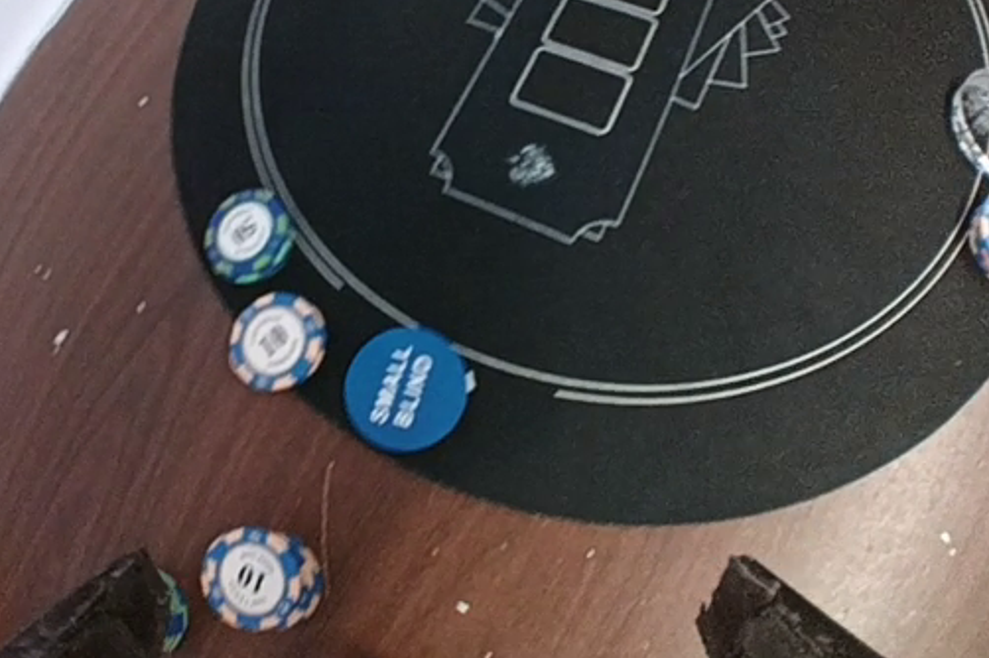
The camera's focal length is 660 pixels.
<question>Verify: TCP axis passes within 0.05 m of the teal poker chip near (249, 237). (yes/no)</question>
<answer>No.</answer>
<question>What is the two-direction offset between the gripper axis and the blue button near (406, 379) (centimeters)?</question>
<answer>Left by 1.1 cm; down by 5.9 cm.</answer>
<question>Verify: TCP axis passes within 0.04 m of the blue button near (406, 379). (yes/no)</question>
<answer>No.</answer>
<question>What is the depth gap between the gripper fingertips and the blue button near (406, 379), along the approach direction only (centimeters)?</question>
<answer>Approx. 14.9 cm.</answer>
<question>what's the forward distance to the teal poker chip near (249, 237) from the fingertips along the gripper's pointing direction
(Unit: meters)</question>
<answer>Approx. 0.199 m.</answer>
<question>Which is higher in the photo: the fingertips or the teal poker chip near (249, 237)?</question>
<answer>The teal poker chip near (249, 237).</answer>
